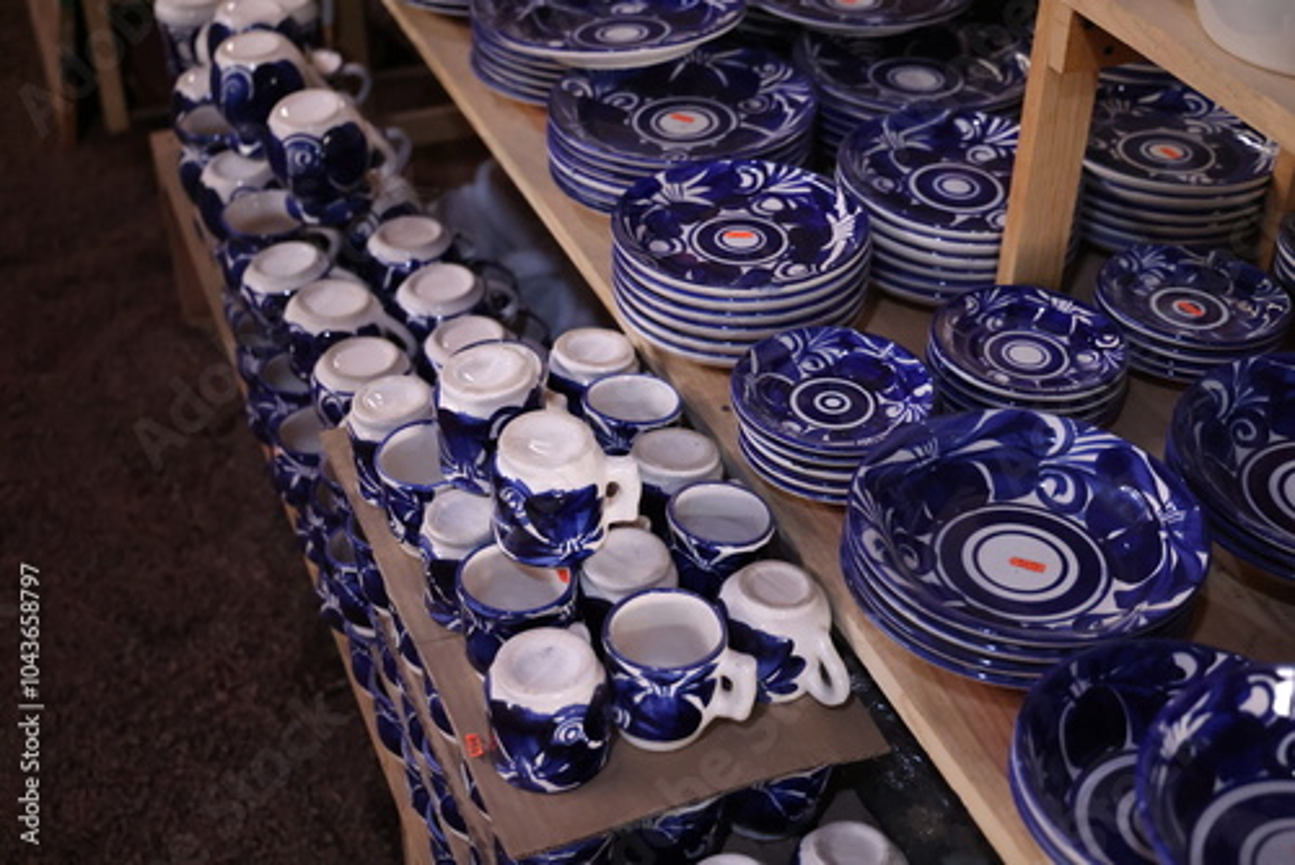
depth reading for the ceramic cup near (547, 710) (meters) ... 1.49
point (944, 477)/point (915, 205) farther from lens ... point (915, 205)
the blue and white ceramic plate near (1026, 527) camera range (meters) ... 1.50
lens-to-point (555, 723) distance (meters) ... 1.48
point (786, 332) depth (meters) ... 1.67
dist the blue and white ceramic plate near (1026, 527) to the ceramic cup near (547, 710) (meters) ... 0.33
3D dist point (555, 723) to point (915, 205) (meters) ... 0.53
